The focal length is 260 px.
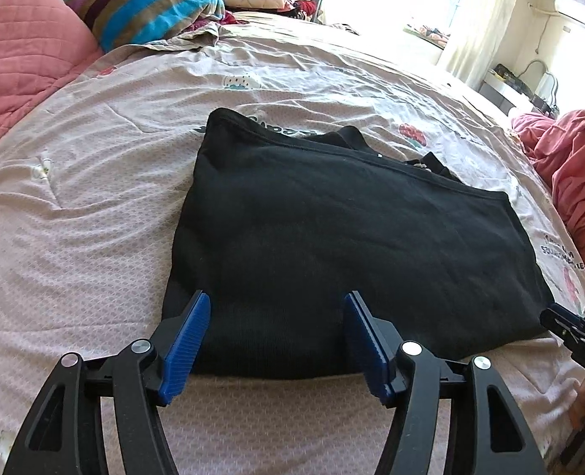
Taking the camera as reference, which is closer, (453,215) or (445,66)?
(453,215)

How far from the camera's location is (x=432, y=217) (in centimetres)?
21.8

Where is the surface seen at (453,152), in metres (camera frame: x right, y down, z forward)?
(0.298, -0.153, 0.393)

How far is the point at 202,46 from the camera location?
1.442 ft

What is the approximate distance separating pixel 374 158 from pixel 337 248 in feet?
0.484

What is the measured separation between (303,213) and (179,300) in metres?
0.093

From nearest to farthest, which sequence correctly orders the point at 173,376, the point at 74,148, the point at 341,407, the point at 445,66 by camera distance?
the point at 173,376, the point at 341,407, the point at 74,148, the point at 445,66

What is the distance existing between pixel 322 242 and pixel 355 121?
258mm

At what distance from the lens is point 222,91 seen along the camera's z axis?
30.1 centimetres

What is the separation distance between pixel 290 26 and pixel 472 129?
0.941 m

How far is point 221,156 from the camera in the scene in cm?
19.3

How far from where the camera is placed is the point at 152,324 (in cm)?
12.6

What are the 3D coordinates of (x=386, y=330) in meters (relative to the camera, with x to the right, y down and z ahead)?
(0.035, 0.034, 0.087)

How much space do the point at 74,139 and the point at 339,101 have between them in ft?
1.187

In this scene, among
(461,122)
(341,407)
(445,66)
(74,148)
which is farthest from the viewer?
(445,66)

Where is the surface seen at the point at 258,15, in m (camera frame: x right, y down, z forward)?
(-0.162, -1.218, 1.032)

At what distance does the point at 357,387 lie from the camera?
0.425ft

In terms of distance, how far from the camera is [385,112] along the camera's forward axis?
0.408 m

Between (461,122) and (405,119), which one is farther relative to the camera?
(461,122)

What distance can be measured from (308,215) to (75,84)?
0.450 meters

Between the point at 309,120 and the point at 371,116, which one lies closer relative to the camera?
the point at 309,120

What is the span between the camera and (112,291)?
0.422 ft

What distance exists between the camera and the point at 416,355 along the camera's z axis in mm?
70
